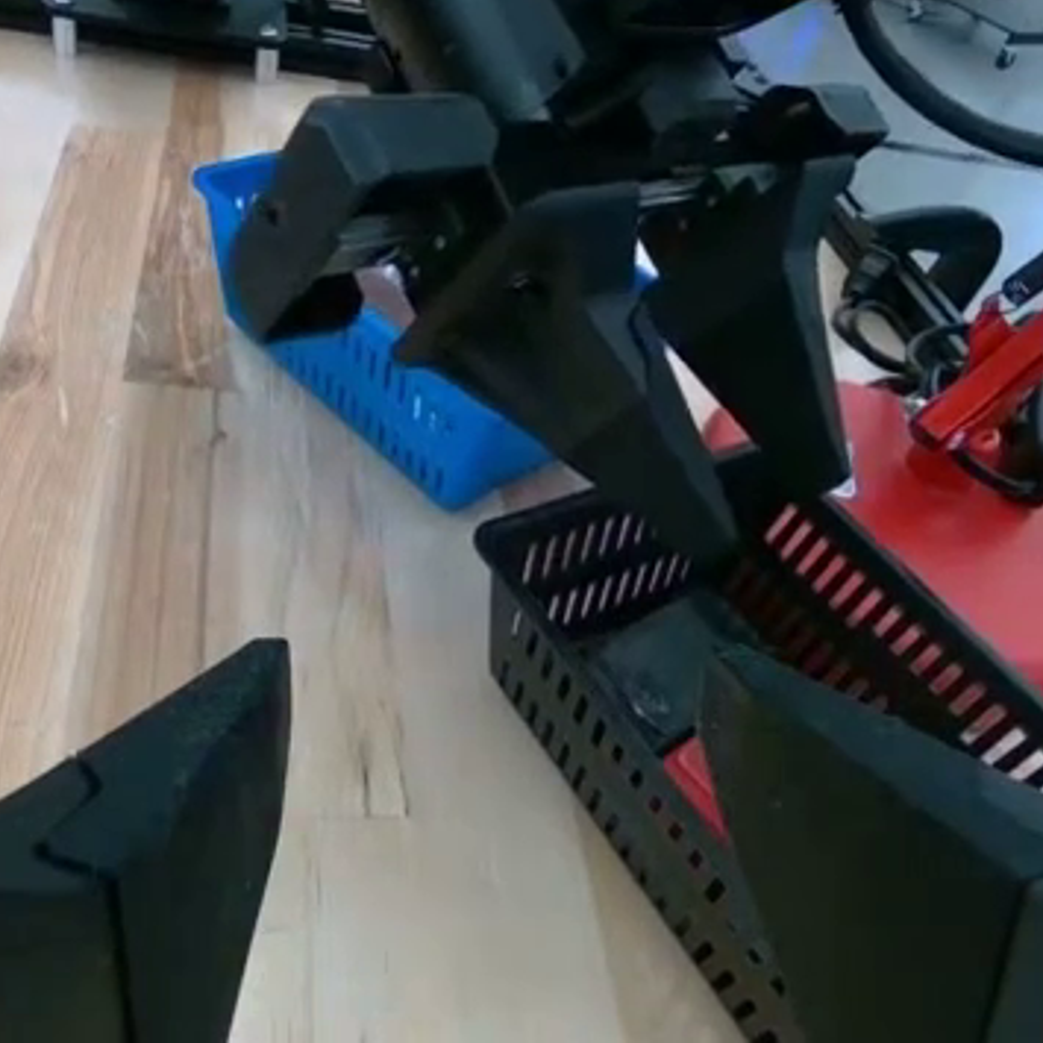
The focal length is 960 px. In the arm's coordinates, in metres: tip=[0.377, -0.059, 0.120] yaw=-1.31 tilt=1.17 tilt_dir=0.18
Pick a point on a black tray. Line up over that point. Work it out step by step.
Black tray: at (832, 603)
Spot straight below the gripper: below the image
Offset right in the image ~ 0.133 m
Offset up in the image ~ 0.116 m
Image right, in the arm's axes = (cos(yaw), sin(yaw)) = (cos(-1.31), sin(-1.31)) = (0.258, -0.966)
Image up, in the arm's axes = (-sin(yaw), cos(yaw)) = (0.966, 0.258)
Move = offset right * image right + offset up * image up = 0.133 * (0.258, -0.966) + 0.116 * (0.966, 0.258) = (0.146, -0.099) m
New position = tip + move = (0.377, -0.059) + (0.146, -0.099) = (0.523, -0.158) m
Length of the move = sqrt(0.146**2 + (-0.099)**2) = 0.176 m
Lined up before moving (within 0.02 m)? 0.176 >= 0.02, so no
